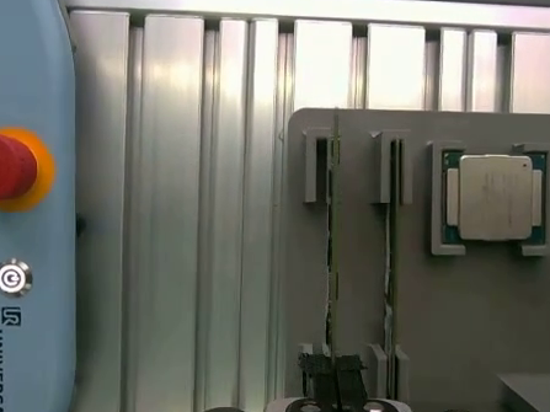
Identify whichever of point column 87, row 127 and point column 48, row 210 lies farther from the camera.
Point column 87, row 127 is deeper.
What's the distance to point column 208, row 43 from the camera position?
Depth: 10.6 inches.
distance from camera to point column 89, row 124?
Somewhere near 10.4 inches.
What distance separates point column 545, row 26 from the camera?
10.1 inches from the camera.
